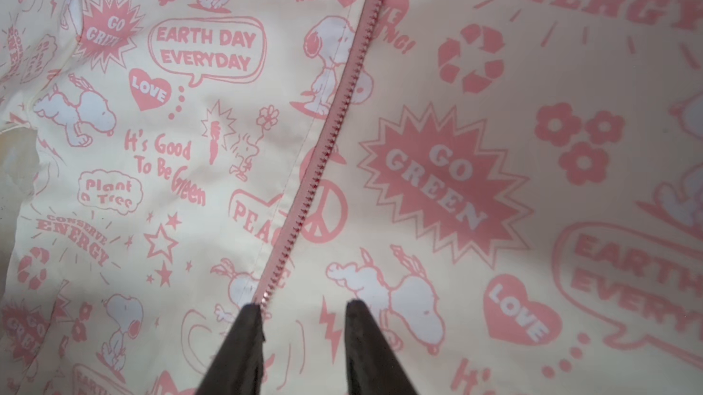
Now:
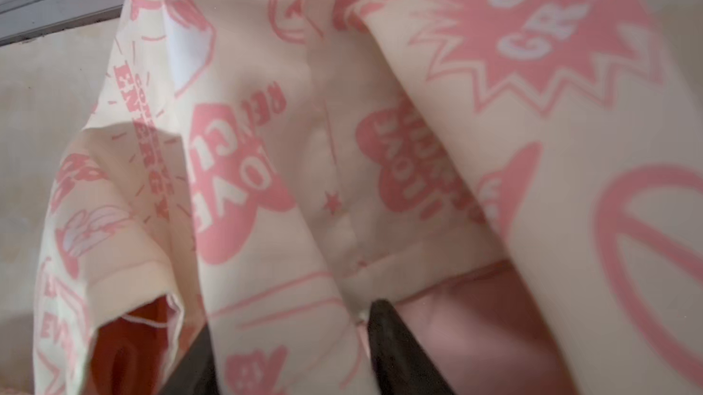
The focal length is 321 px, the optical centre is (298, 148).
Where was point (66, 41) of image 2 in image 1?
out of view
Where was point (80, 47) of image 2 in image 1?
out of view
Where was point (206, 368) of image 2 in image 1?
on the gripper
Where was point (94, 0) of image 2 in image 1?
out of view
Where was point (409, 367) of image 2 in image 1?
on the gripper
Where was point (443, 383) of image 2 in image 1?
on the gripper
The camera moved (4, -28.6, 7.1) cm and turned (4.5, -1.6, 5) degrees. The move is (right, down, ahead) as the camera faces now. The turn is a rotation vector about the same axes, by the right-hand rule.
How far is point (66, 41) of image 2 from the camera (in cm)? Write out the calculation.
Same point in image 1: out of view, so can't triangulate
Depth ≈ 20.0 cm
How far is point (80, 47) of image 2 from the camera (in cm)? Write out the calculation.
Same point in image 1: out of view, so can't triangulate
Depth ≈ 19.4 cm
